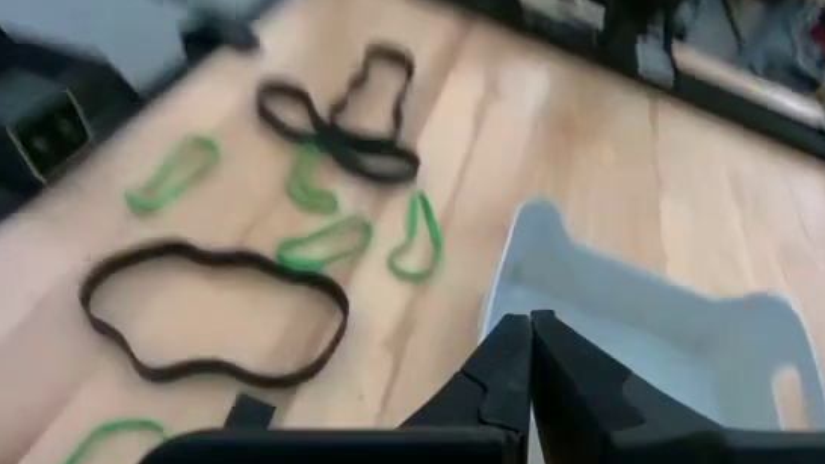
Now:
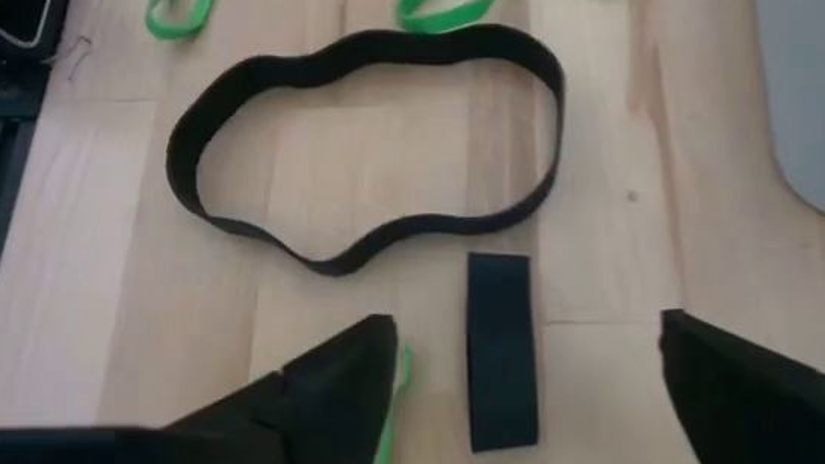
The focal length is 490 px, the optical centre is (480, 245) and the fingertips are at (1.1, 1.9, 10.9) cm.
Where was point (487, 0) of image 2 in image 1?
[330, 260]
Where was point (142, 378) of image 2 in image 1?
out of view
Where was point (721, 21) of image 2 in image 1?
[456, 321]
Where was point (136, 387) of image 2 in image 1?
out of view
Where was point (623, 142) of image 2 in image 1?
[370, 364]
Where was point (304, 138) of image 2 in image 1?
[179, 289]
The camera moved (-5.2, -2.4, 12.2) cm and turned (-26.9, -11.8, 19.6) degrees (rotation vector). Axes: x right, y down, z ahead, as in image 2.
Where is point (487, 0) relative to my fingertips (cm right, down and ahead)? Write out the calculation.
In image 1: (330, 260)
Lens distortion: small
With the camera's turn undone = (330, 260) rotated by (26.9, 11.8, -19.6) degrees = (401, 60)
Shift in x = 401 - 487 = -86 px
Pixels from centre = 401 - 480 = -79 px
Depth = (focal length · move right - pixels from centre · move ahead) / shift = (490 · (-5.2) - (-79) · 12.2) / (-86) = (-2548 - (-963.8)) / (-86) = -1584.2 / (-86) = 18.4 cm
Right of the camera = (x - centre x) · depth / focal length = (487 - 480) · 18.4 / 490 = 0.3 cm
Down from the camera = (y - centre y) · depth / focal length = (0 - 245) · 18.4 / 490 = -9.2 cm
From the fingertips = (right, down, depth) - fingertips = (0.3, -9.2, 18.4) - (1.1, 1.9, 10.9) = (-0.8, -11.1, 7.5) cm
Between the fingers? no
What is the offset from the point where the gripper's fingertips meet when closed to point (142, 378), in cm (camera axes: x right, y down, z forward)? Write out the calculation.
In image 1: out of view, so can't triangulate
Depth ≈ 15.7 cm
Right of the camera ≈ -11.0 cm
Down from the camera ≈ 4.3 cm
From the fingertips = (right, down, depth) - fingertips = (-11.0, 4.3, 15.7) - (1.1, 1.9, 10.9) = (-12.1, 2.4, 4.8) cm
Between the fingers? no
